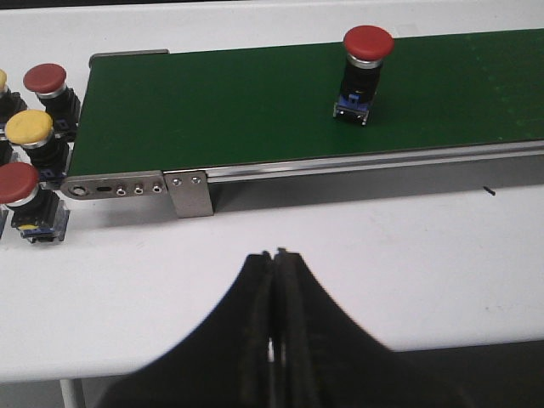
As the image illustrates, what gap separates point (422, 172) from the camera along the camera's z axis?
0.429 metres

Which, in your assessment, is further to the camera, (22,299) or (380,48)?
(22,299)

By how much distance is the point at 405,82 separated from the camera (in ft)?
1.320

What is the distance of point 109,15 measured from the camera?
1.918ft

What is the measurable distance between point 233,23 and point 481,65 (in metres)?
0.324

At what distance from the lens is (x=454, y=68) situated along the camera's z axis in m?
0.415

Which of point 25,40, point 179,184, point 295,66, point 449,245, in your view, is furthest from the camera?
point 25,40

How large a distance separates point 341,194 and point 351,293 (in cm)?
10.2

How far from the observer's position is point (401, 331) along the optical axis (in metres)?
0.336

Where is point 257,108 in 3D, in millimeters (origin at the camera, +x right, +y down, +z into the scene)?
(-14, -70, 382)

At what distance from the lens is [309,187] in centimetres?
41.7

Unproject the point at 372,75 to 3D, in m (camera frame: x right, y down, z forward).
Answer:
(0.079, -0.086, 0.329)

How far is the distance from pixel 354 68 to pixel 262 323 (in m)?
0.280

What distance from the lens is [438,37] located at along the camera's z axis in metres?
0.443

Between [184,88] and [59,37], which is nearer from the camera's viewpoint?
[184,88]

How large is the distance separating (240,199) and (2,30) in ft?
1.406

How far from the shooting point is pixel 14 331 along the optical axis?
1.097ft

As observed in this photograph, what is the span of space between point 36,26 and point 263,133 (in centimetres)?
40.8

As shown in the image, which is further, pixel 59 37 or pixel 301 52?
pixel 59 37

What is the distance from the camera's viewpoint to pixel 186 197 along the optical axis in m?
0.368

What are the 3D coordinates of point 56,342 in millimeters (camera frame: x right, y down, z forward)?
(-170, 124, 330)

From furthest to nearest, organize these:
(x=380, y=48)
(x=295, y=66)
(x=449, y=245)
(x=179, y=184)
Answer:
(x=295, y=66) > (x=449, y=245) > (x=179, y=184) > (x=380, y=48)

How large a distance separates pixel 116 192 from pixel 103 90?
0.111m
